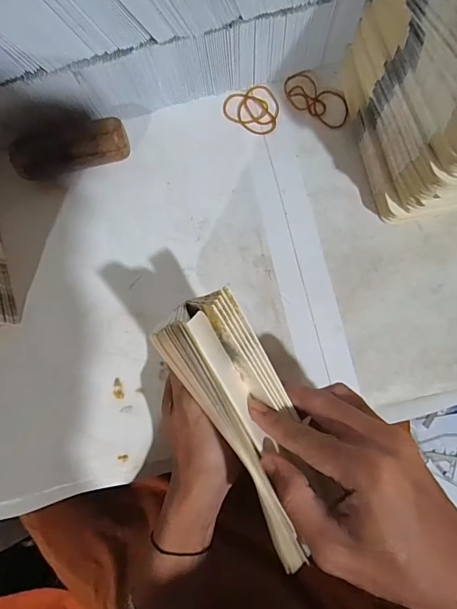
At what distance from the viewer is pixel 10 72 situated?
301 mm

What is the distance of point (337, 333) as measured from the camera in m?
0.354

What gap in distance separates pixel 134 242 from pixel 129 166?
72 millimetres

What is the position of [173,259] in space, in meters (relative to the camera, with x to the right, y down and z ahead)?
(-0.051, -0.042, 0.370)

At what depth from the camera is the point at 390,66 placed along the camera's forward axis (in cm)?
29.6

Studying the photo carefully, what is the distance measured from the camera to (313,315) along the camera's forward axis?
0.357m

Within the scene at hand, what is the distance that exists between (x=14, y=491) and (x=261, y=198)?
34.7 cm

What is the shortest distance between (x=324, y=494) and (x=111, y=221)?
28.5 centimetres

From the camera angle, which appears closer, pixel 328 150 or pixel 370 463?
pixel 370 463

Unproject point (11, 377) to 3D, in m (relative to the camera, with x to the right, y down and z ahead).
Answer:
(-0.197, 0.067, 0.360)

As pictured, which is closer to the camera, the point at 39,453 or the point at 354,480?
the point at 354,480

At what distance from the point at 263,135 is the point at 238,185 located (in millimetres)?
54

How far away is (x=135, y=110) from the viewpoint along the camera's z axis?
380 mm

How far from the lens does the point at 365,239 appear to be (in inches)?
14.29

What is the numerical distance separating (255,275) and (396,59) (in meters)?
0.195

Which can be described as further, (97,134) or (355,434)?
(97,134)

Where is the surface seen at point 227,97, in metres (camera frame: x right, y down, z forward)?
(-0.001, -0.201, 0.385)

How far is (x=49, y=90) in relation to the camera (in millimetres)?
325

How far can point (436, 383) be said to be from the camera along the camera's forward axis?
0.346 meters

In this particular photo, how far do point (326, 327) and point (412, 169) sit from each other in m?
0.144

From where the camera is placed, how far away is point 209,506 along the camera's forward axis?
11.69 inches
